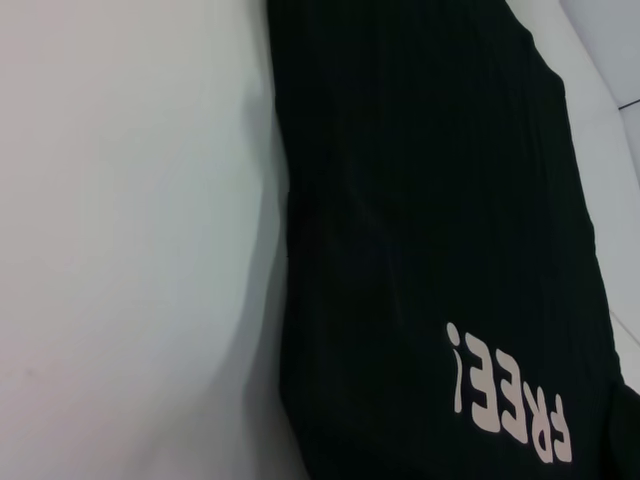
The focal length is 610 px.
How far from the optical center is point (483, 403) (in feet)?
1.149

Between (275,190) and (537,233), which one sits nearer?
(275,190)

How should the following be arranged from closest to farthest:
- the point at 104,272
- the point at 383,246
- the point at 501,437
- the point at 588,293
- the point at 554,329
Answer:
the point at 104,272, the point at 383,246, the point at 501,437, the point at 554,329, the point at 588,293

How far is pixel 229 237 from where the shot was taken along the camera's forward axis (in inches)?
9.06

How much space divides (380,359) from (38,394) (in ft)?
0.481

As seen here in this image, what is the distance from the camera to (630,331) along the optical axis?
68.4cm

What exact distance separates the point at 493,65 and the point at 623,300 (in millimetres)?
328

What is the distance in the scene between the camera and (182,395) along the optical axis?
0.629 feet

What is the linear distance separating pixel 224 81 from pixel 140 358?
0.416ft

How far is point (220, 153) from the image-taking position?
0.241m

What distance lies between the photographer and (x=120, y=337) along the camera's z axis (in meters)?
0.181

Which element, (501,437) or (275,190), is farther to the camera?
(501,437)

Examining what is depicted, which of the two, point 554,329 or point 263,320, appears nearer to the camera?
point 263,320

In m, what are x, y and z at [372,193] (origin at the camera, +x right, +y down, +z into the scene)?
(0.031, -0.026, 0.316)

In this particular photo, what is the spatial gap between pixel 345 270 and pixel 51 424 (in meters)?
0.132

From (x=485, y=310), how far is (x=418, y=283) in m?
0.086

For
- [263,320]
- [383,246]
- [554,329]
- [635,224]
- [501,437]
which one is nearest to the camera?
[263,320]

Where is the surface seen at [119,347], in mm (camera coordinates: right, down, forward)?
(-57, 30, 180)

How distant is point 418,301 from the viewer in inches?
12.71

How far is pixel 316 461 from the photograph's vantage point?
8.65 inches

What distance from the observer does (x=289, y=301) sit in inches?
9.61

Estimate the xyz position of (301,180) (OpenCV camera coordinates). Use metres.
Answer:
(-0.005, -0.028, 0.270)

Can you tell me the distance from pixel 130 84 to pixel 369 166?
14.5 centimetres
